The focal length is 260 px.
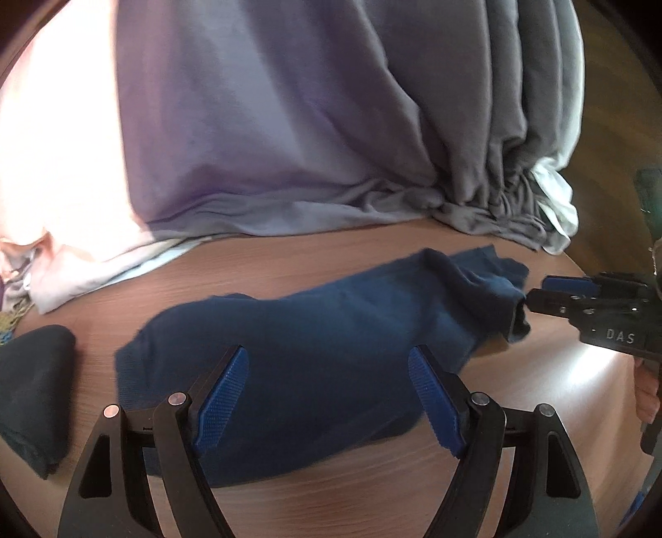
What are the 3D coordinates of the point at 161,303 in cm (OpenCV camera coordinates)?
(-22.0, 3.3, 27.8)

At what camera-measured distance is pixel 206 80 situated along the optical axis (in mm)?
185

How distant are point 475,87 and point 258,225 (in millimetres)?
363

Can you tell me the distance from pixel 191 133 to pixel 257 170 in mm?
102

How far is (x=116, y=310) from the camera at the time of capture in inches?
10.35

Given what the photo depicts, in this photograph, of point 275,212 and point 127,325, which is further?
point 275,212

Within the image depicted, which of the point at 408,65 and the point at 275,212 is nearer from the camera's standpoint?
the point at 408,65

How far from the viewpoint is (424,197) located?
390 millimetres

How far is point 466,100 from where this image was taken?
231mm

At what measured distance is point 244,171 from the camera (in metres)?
0.291

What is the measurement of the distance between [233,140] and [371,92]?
0.602 ft

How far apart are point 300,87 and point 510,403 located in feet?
1.383

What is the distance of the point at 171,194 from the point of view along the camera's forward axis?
0.283 m

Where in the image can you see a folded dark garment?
(33, 389)

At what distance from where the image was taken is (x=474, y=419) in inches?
2.44

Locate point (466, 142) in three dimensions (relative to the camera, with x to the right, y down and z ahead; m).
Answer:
(0.189, -0.188, 0.280)

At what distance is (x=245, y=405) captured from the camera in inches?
6.69

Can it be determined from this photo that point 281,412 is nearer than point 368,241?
Yes

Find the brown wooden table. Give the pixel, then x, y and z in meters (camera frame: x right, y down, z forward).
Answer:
[339,488], at (0.007, 0.145, 0.132)
